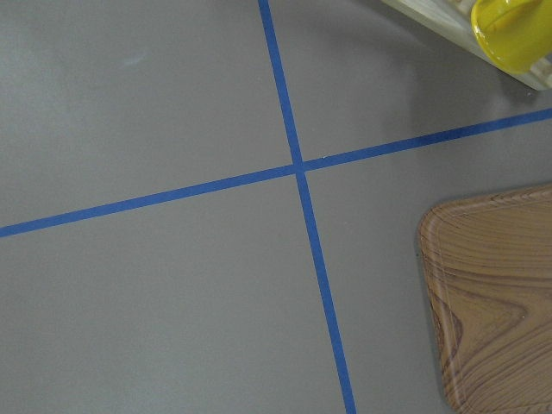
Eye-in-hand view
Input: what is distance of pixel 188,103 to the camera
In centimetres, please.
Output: 40.7cm
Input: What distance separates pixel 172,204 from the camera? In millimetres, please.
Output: 408mm
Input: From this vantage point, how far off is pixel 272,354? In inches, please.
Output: 16.0in
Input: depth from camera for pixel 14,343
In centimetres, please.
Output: 41.3cm
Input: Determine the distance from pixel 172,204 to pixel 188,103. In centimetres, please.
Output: 10.4cm
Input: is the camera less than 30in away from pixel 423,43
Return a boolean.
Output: true
